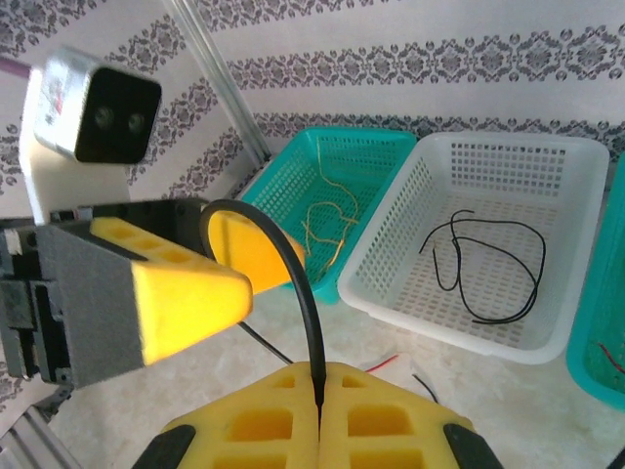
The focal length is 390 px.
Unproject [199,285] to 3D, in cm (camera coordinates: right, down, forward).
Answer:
(-3.7, 1.5, 12.5)

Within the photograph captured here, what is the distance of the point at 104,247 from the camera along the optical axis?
12.2 centimetres

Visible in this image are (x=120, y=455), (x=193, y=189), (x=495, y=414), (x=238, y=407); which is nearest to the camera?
(x=238, y=407)

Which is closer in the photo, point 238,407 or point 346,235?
point 238,407

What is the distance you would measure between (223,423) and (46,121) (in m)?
0.15

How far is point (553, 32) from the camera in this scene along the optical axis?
1.605 feet

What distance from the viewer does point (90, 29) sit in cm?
65.3

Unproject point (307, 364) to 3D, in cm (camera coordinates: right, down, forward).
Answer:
(-0.1, 2.9, 8.7)

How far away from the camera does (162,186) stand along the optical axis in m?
0.83

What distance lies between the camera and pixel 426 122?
696 mm

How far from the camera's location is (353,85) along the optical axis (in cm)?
71.8

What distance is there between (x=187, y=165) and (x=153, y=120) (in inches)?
28.35

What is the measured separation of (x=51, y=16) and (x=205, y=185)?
16.43 inches

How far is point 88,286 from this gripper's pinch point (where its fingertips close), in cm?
8.3

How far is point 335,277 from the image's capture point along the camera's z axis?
20.70 inches

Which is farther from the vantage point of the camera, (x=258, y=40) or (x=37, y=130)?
(x=258, y=40)

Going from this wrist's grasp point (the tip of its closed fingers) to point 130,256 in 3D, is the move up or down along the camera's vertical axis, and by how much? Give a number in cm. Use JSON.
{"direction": "up", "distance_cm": 3.0}

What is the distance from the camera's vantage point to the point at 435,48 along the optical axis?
0.58m

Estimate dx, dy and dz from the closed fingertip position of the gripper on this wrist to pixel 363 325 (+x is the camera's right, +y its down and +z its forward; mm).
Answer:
(76, 95, 483)

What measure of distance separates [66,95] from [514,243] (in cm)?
58.0

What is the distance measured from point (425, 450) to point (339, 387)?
0.076ft

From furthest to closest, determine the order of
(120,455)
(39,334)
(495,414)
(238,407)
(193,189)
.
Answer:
(193,189), (120,455), (495,414), (39,334), (238,407)

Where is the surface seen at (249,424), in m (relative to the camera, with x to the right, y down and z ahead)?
(-0.012, 0.035, 0.071)

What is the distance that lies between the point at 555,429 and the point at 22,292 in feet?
1.64

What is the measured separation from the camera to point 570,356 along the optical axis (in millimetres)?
361

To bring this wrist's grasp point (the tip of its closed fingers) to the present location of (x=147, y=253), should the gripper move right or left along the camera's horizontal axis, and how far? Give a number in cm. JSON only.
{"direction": "left", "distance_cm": 5.6}
